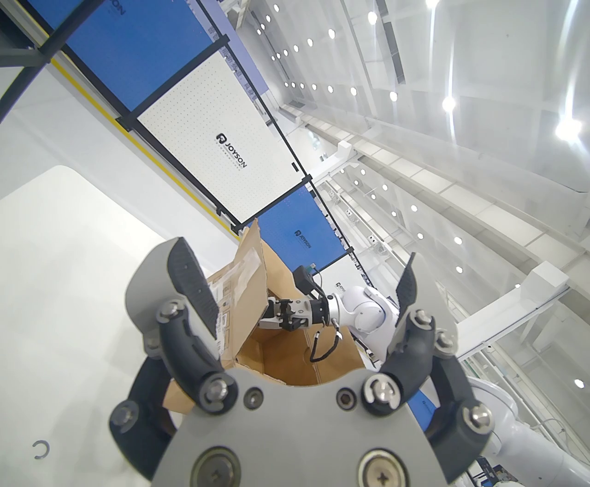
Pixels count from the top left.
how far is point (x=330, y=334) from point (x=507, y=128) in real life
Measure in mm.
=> Roughly 6076 millimeters.
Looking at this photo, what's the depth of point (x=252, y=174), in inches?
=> Roughly 98.4 inches.
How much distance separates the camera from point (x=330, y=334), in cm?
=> About 61.4 centimeters from the camera.
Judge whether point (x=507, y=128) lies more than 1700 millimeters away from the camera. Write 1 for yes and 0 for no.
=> 1
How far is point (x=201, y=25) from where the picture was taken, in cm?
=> I'd say 167.3 centimeters.
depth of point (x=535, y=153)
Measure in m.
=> Somewhere near 3.964 meters.
